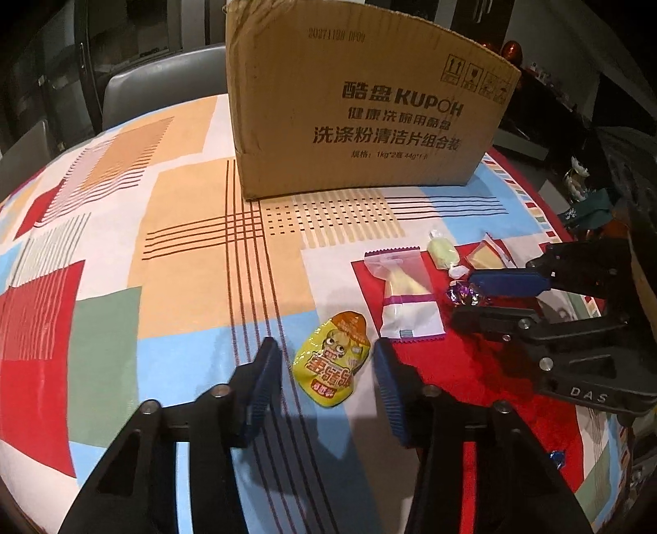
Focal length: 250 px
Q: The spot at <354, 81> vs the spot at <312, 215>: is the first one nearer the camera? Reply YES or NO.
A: YES
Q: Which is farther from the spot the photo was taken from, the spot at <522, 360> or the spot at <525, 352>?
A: the spot at <522, 360>
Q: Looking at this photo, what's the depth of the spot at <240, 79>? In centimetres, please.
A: about 10.1cm
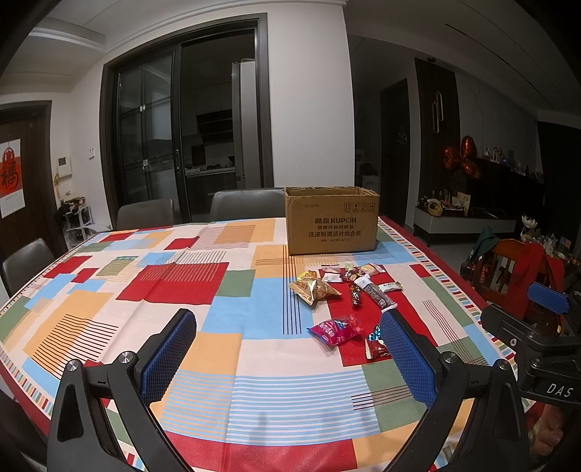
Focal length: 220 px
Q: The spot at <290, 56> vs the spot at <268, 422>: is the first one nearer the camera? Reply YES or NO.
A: NO
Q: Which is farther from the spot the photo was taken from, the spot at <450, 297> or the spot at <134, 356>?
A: the spot at <450, 297>
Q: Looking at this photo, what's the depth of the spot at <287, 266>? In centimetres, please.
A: about 52.3cm
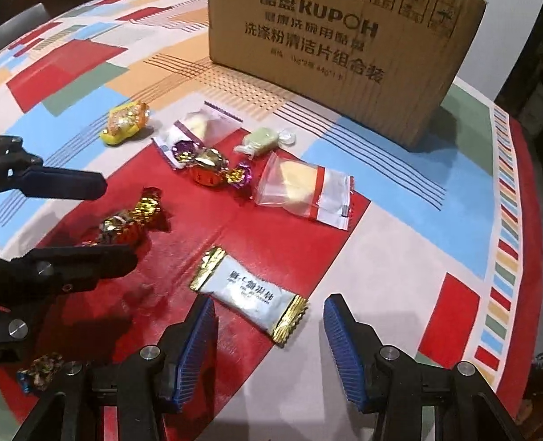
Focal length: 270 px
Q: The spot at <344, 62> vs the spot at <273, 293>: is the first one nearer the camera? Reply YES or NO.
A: NO
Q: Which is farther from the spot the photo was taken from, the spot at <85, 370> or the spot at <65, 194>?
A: the spot at <65, 194>
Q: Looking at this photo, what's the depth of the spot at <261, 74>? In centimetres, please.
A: about 24.4cm
